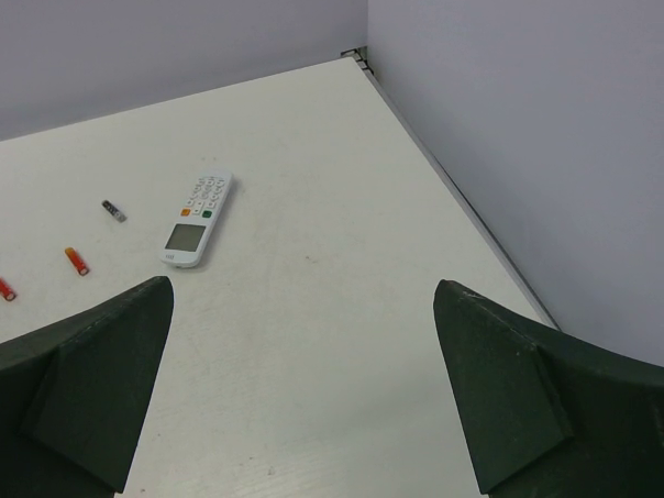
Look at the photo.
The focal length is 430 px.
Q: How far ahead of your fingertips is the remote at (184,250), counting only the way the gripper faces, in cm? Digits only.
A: 20.2
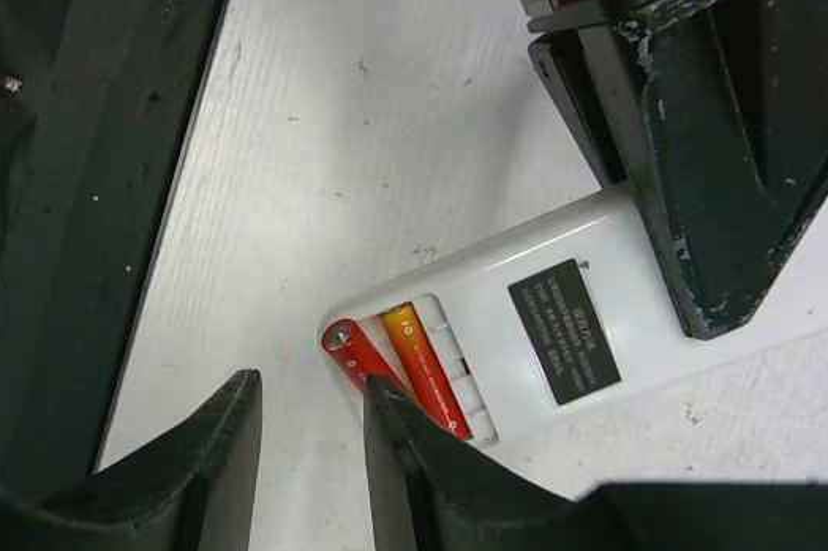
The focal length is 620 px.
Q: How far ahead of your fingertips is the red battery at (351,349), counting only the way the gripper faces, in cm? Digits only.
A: 1.2
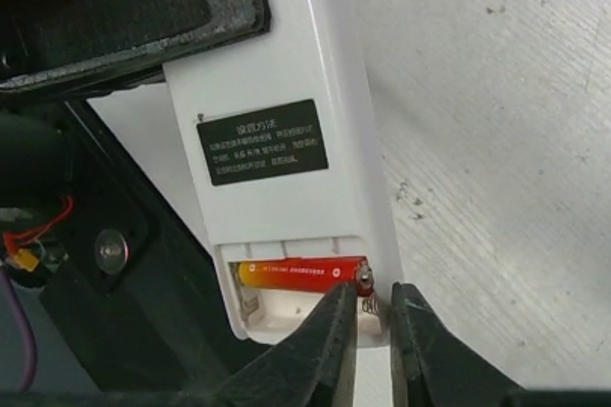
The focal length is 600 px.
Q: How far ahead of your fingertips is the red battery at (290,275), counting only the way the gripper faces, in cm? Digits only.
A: 0.8
